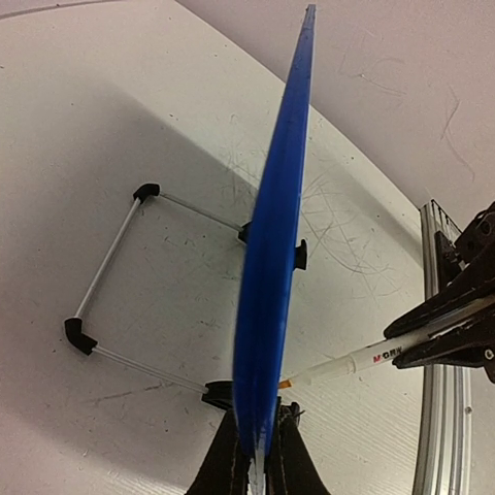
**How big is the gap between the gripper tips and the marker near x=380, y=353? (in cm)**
Approximately 7.4 cm.

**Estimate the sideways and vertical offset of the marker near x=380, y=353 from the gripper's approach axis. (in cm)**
Right: 5.3 cm, then down: 2.0 cm.

